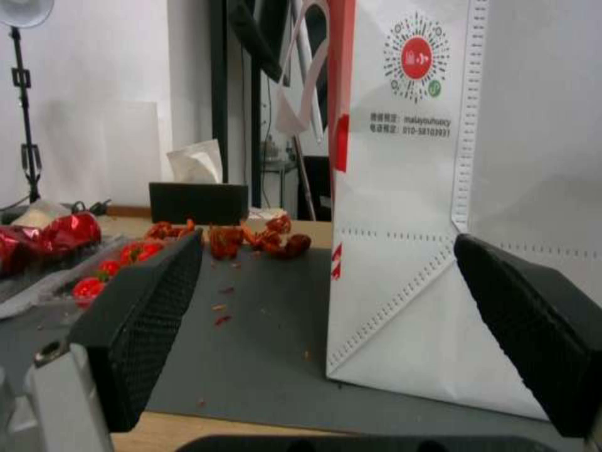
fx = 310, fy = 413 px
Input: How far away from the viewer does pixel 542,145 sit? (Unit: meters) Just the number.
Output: 0.204
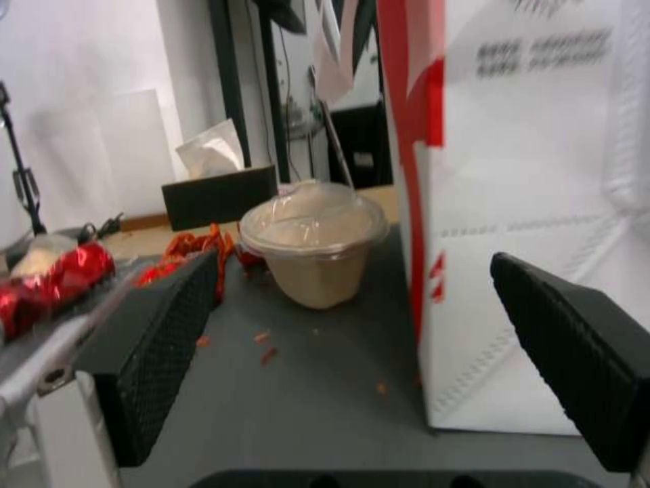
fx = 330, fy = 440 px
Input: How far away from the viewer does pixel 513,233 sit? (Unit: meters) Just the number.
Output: 0.169
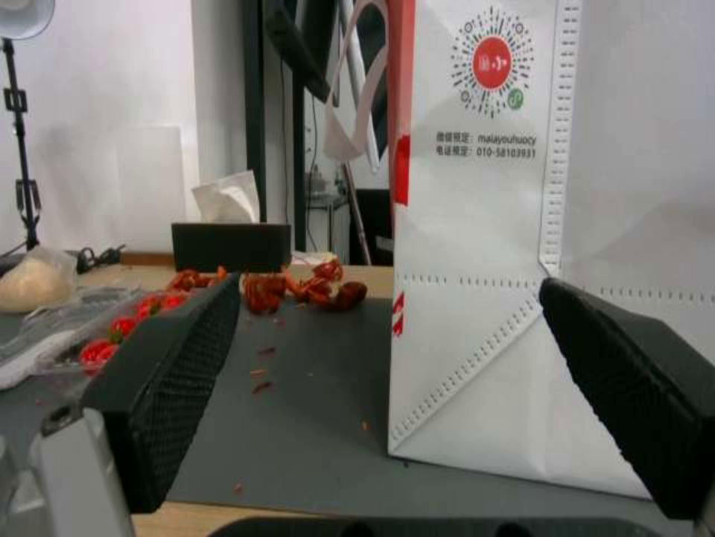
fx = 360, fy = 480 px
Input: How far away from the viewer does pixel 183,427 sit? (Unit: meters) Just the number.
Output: 0.085
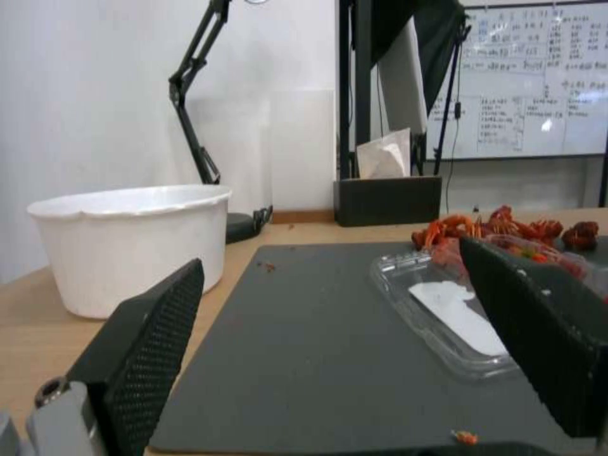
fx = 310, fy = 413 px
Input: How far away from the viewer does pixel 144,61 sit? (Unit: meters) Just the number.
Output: 0.755
